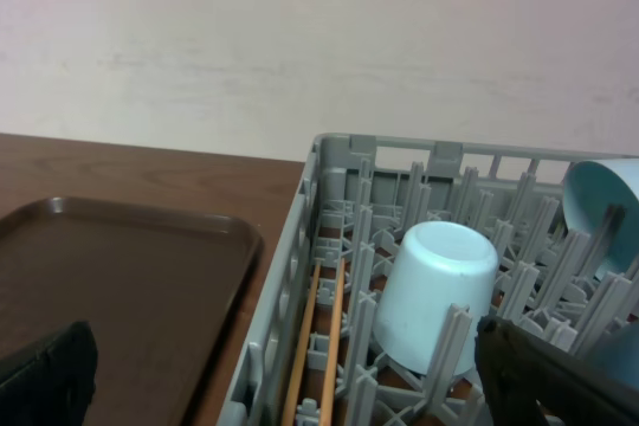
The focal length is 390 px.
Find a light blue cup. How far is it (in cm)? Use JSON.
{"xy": [441, 276], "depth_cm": 22.7}
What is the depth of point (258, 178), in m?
0.575
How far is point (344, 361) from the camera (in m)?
0.288
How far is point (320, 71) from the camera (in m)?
0.556
